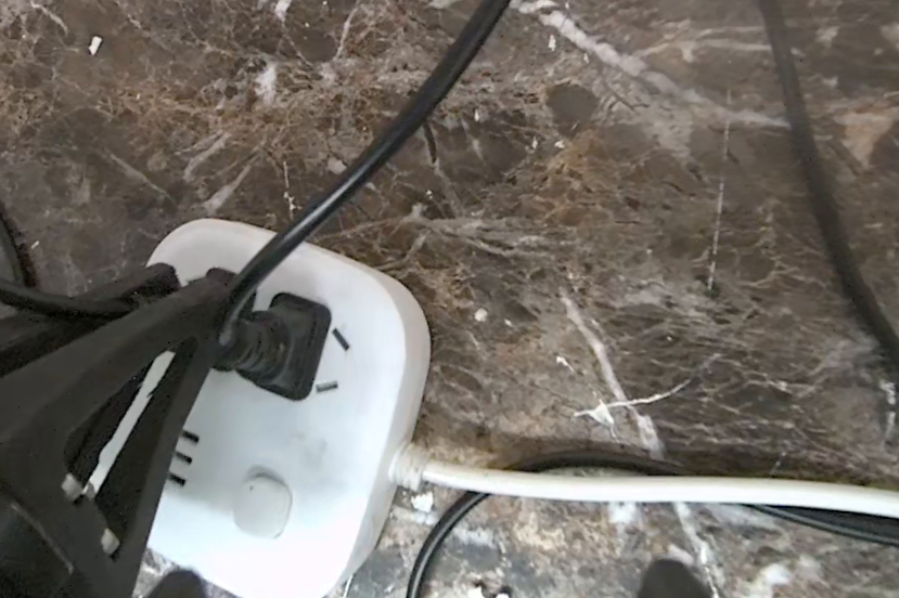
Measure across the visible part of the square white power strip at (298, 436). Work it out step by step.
Actual size ≈ 10.0 cm
Edge pixels: (236, 594), (367, 266)
Size in pixels = √((367 - 236)² + (594 - 266)²) = 353 px
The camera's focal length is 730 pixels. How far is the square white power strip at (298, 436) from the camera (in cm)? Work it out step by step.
Distance = focal length × actual size / size in pixels = 730 × 10.0 / 353 = 20.7 cm
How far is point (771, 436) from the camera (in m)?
0.207
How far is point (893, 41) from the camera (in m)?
0.214
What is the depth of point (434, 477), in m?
0.230
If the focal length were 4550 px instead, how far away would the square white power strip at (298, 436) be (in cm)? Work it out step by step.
Distance = focal length × actual size / size in pixels = 4550 × 10.0 / 353 = 128.9 cm
